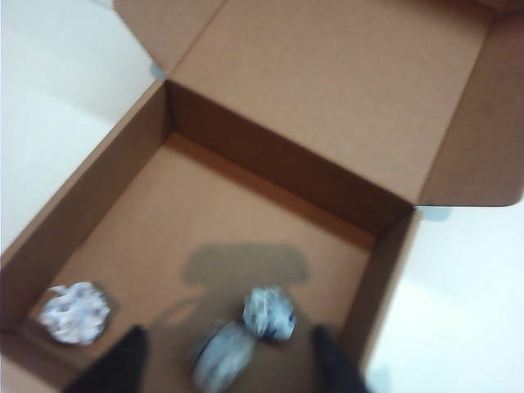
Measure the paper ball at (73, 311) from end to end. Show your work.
True span: about 3.5 cm
Opposite edges: (48, 301), (104, 324)
Apparent span = sqrt((104 - 48)^2 + (324 - 301)^2) = 61 px
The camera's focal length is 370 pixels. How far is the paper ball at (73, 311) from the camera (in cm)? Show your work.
Distance = focal length * true span / apparent span = 370 * 3.5 / 61 = 21.2 cm
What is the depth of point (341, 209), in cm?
29.1
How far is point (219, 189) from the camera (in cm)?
29.8
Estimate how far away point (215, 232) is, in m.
0.284
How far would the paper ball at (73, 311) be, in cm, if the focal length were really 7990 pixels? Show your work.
Distance = focal length * true span / apparent span = 7990 * 3.5 / 61 = 458.4 cm
